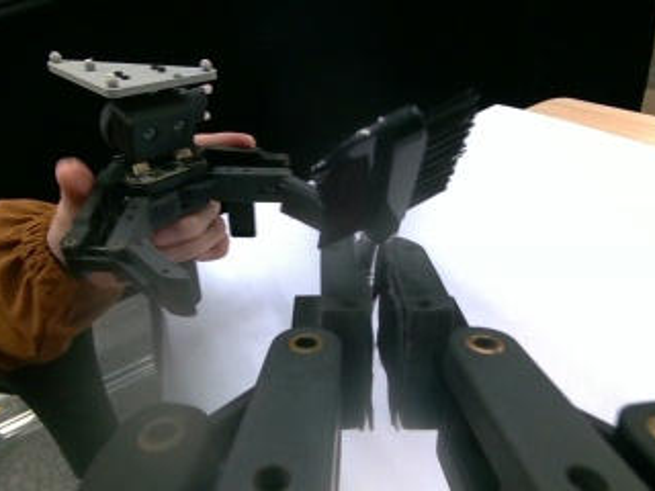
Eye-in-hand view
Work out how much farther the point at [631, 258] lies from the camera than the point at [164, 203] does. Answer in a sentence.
That's about 6.6 cm.

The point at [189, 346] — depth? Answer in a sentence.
I'd estimate 37.0 cm.

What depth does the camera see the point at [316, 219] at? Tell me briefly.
27.0 cm from the camera.

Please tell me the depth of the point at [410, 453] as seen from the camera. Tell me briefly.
Close to 24.3 cm.

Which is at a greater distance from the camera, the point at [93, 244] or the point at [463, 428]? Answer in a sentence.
The point at [93, 244] is further away.

